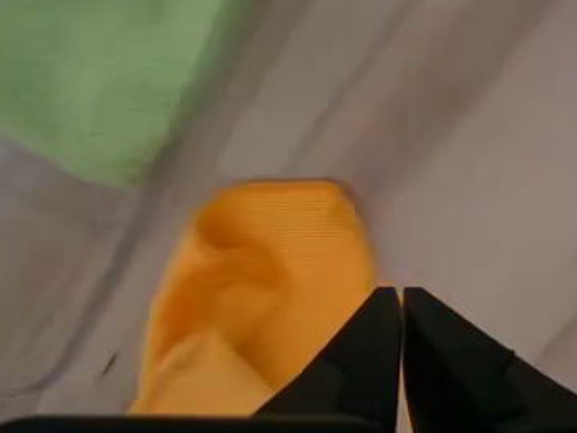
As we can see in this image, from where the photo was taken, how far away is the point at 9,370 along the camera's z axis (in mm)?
315

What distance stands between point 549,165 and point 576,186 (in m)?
0.017

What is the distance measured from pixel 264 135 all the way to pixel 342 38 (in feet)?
0.183

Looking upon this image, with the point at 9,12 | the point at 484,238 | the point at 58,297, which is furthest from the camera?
the point at 58,297

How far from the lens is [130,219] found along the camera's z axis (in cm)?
27.5

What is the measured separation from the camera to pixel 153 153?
247 mm

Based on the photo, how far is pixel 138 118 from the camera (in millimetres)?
235

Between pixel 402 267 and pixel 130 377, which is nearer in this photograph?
pixel 402 267

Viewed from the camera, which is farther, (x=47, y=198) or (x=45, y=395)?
(x=45, y=395)

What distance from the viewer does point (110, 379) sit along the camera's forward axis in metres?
0.308

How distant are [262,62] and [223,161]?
50 millimetres

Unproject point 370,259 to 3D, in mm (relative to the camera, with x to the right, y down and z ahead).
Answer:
(40, 21, 259)

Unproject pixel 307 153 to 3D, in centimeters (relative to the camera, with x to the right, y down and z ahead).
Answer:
(1.0, -2.9, 25.3)

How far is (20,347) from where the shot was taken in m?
0.309

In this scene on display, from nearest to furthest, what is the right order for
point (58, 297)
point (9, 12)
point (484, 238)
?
point (9, 12)
point (484, 238)
point (58, 297)

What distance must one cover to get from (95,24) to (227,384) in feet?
0.537

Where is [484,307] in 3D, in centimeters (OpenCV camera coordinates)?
(10.1, 4.7, 26.5)

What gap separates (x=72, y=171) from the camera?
0.246 meters

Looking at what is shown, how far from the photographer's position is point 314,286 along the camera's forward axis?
0.263 metres

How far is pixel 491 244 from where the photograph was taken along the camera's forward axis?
10.01 inches

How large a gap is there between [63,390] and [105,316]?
5.7cm

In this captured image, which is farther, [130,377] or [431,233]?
[130,377]

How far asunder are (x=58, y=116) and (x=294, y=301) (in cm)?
13.2
